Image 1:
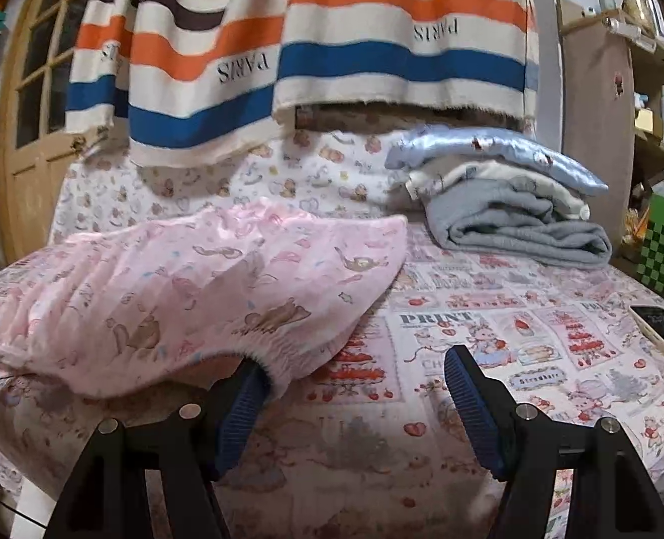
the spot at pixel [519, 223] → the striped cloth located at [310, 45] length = 41.4 cm.
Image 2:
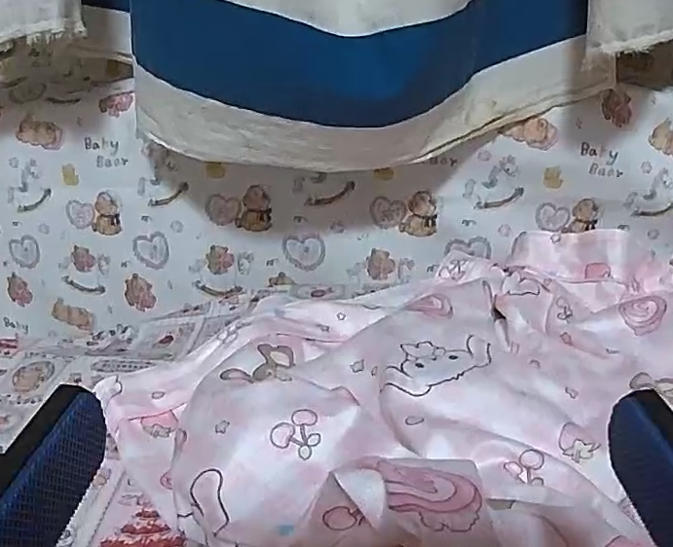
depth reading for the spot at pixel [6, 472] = 7.9 cm.
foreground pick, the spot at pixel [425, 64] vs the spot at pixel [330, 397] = The spot at pixel [330, 397].
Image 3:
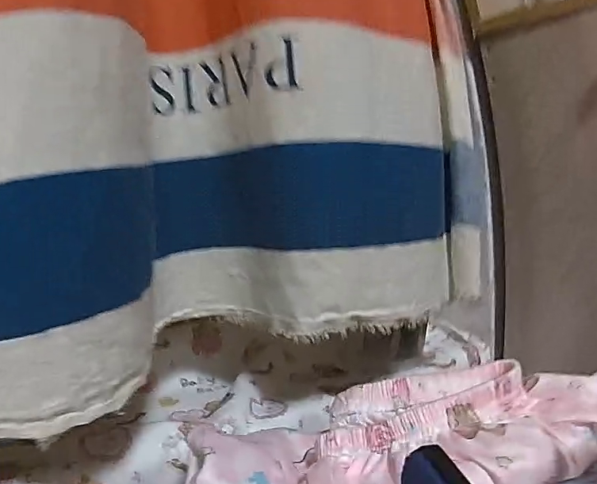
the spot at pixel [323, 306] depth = 29.4 cm.
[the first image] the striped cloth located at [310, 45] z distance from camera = 39.8 cm.
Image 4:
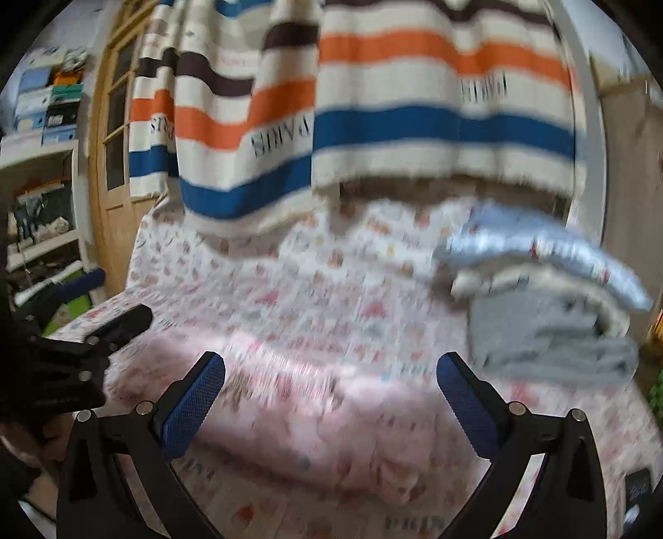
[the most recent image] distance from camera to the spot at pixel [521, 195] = 42.2 cm.
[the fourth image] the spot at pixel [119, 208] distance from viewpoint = 84.1 cm.
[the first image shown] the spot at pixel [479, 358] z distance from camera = 16.7 cm.
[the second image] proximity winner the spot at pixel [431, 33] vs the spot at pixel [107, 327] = The spot at pixel [431, 33].
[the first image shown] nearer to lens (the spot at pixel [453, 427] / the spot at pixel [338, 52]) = The spot at pixel [453, 427].
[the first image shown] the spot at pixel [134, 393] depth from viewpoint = 13.2 cm.
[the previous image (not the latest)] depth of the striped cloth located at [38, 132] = 18.2 cm.
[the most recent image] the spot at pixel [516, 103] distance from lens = 24.3 cm.
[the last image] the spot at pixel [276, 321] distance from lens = 34.6 cm.
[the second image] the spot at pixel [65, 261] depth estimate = 49.1 cm.
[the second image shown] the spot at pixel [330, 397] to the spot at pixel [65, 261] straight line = 34.5 cm.
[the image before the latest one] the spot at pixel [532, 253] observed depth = 45.4 cm.
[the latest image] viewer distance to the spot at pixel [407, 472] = 14.1 cm.
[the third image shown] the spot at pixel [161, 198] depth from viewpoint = 31.8 cm.
